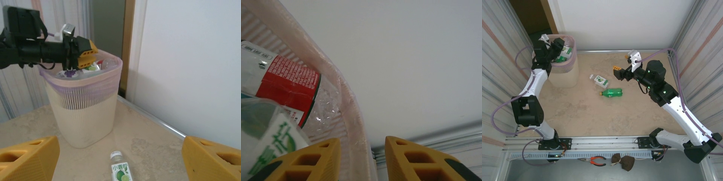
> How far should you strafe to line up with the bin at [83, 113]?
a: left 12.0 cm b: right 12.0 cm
a
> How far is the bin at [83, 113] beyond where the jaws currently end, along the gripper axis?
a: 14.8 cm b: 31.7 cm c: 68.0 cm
b
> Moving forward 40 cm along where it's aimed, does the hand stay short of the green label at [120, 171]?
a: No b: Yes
a
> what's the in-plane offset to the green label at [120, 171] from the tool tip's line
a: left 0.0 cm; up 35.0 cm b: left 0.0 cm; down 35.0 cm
b
